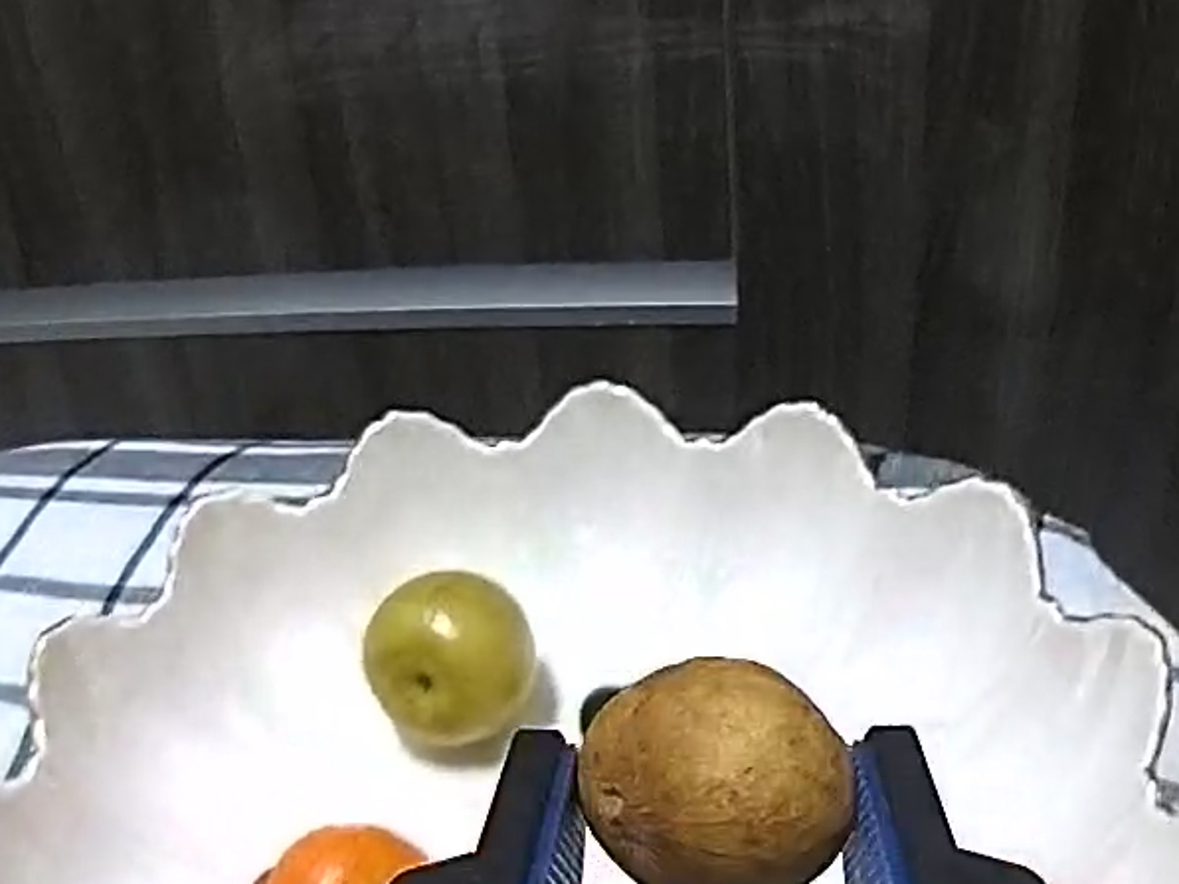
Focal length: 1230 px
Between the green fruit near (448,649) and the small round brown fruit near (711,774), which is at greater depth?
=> the green fruit
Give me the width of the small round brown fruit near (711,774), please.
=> 1.0 inches
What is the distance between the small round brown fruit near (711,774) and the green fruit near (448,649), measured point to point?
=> 8.6 inches
